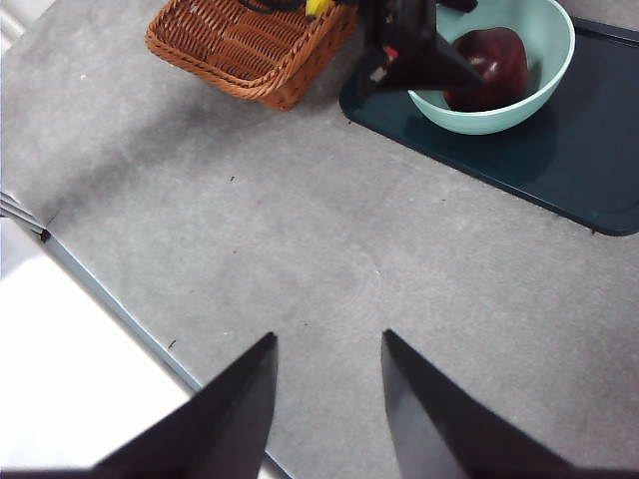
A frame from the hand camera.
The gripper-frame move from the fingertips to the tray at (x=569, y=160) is 0.18 m to the right, 0.01 m up and 0.22 m forward.
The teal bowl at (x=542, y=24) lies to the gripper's right.
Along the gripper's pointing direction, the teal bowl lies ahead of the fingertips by 0.26 m.
